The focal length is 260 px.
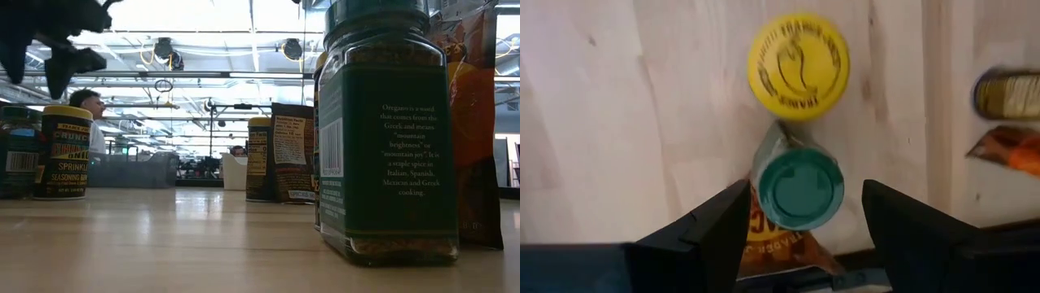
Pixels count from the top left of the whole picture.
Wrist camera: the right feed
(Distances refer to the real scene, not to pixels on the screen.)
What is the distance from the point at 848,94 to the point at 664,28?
16.2cm

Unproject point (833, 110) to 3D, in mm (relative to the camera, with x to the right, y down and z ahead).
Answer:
(45, -34, 233)

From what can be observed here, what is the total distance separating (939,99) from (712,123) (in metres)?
0.21

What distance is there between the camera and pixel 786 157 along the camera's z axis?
126 mm

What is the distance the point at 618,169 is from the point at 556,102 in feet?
0.23

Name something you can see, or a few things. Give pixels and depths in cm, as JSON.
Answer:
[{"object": "green-lidded jar", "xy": [797, 186], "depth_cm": 12.9}]

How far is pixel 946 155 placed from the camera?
251 mm

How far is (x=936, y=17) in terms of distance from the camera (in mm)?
225

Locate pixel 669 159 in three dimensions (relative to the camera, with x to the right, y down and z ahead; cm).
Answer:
(-9.9, 0.9, 23.0)

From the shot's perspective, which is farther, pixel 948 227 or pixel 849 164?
pixel 849 164

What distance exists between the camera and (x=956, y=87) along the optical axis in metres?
0.24

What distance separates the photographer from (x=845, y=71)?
12.2 cm

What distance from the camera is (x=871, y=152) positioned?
244mm

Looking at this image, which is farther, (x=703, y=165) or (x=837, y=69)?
(x=703, y=165)

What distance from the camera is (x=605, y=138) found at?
0.22 m

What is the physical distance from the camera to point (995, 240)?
6.0cm

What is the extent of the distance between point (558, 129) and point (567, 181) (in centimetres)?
4.6

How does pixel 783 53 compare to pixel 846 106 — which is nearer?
pixel 783 53
